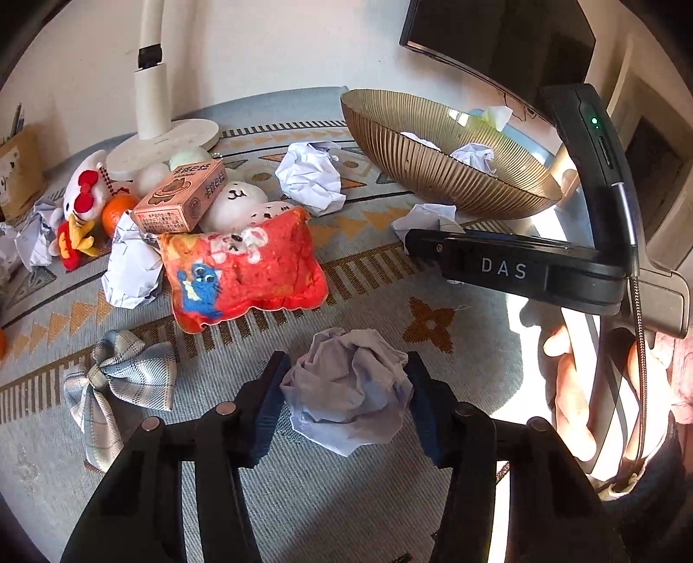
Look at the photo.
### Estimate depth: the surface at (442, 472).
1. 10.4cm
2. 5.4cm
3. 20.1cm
1

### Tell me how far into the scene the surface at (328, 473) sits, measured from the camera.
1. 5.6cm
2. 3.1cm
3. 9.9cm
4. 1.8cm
3

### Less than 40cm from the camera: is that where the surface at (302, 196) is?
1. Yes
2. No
1

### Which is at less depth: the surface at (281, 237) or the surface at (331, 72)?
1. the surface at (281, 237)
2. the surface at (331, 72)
1

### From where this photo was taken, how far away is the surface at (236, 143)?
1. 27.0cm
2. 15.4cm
1

